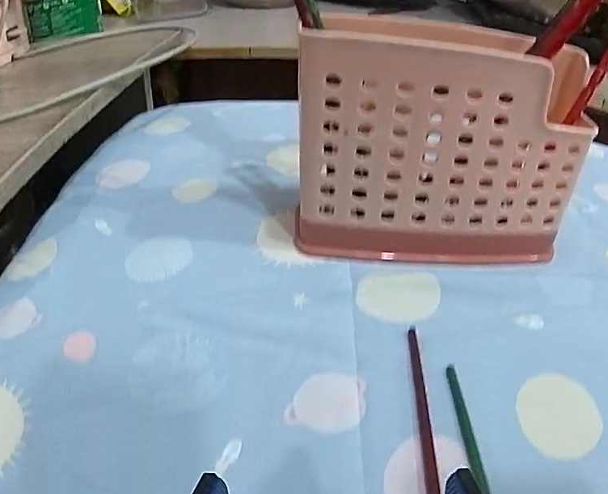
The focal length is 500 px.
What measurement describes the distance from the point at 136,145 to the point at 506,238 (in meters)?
0.343

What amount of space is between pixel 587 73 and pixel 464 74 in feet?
0.379

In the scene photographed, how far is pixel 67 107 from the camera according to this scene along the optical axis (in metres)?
0.395

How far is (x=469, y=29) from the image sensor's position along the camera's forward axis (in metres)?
0.289

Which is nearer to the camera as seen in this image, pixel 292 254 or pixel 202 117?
pixel 292 254

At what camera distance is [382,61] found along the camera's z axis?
0.246 metres

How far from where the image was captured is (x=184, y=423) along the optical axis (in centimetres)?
22.7

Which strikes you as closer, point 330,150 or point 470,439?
point 470,439

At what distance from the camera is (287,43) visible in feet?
2.058

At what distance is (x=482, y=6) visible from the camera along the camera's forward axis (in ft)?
2.710

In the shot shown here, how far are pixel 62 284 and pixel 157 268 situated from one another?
67 millimetres

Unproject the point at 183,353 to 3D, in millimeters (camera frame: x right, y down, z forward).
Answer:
(-66, 56, 261)

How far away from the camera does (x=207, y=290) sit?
0.300 metres

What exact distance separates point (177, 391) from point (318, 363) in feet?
0.248

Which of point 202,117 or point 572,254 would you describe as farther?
point 202,117

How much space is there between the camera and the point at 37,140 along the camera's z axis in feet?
1.141

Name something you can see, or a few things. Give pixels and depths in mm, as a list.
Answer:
- holder (428, 164): 283 mm

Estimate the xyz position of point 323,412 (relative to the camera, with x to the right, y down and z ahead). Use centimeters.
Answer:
(0.9, 8.0, 23.2)
